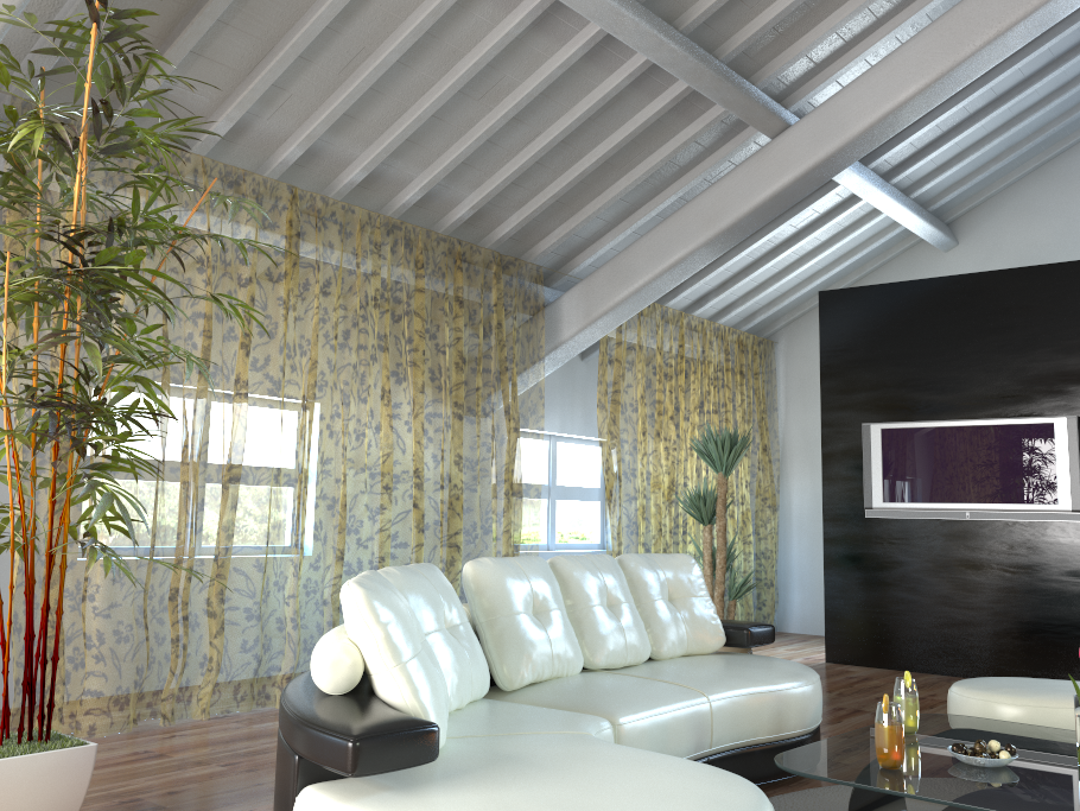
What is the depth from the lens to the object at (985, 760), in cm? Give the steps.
Edge pixels: (949, 750), (1017, 758)
True size across the view ≈ 18.6 cm
Size in the image = √((1017 − 949)² + (758 − 750)²) = 68 px
Focal length ≈ 1050 px
Depth = focal length × true size ÷ size in the image = 1050 × 18.6 ÷ 68 = 287.2 cm
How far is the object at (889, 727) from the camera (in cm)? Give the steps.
Edge pixels: (888, 696), (888, 769)
True size across the view ≈ 19.5 cm
Size in the image = 769 − 696 = 73 px
Depth = focal length × true size ÷ size in the image = 1050 × 19.5 ÷ 73 = 280.5 cm
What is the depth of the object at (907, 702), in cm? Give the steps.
Edge pixels: (904, 671), (913, 734)
True size across the view ≈ 19.5 cm
Size in the image = √((913 − 904)² + (734 − 671)²) = 64 px
Depth = focal length × true size ÷ size in the image = 1050 × 19.5 ÷ 64 = 319.9 cm
